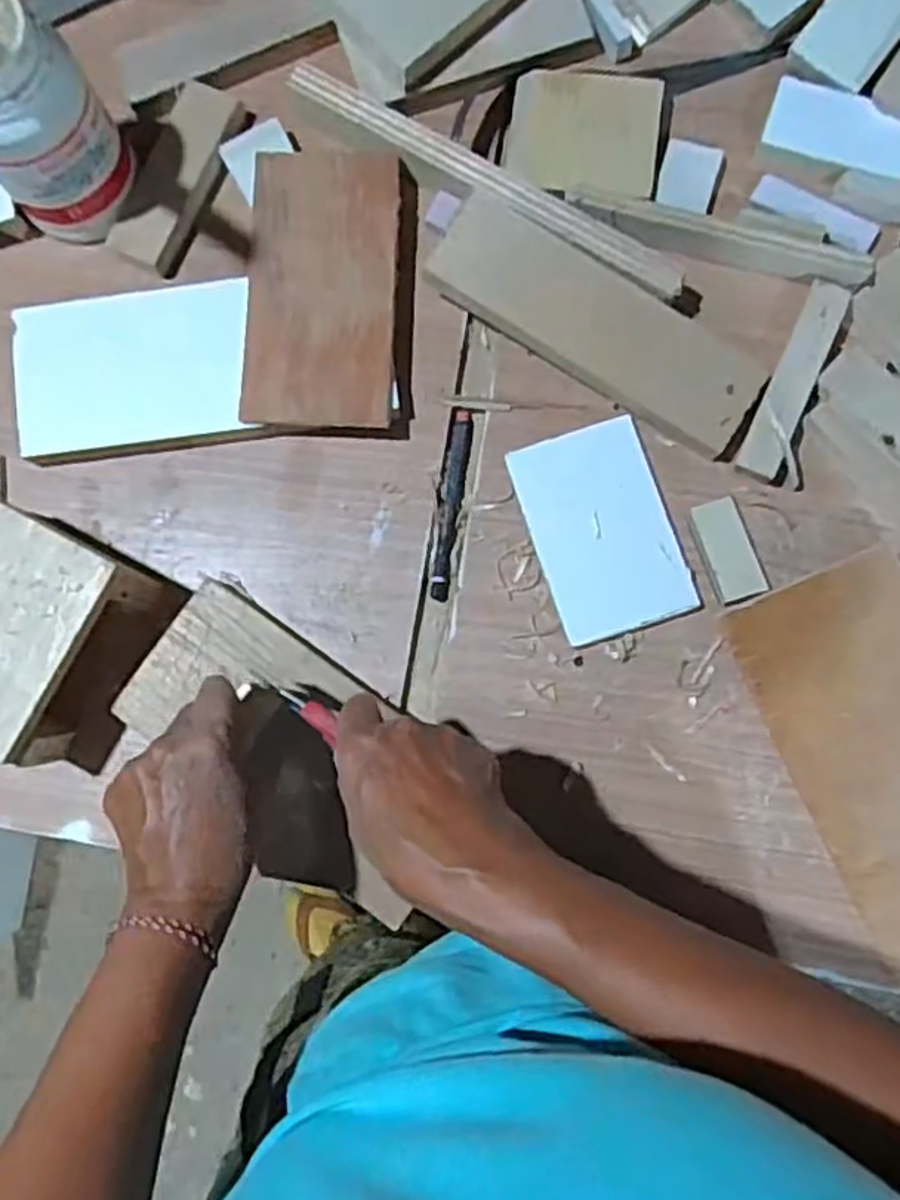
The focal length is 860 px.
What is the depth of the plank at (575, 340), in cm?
50.2
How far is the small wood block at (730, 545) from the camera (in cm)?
50.1
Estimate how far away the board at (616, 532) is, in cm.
50.8
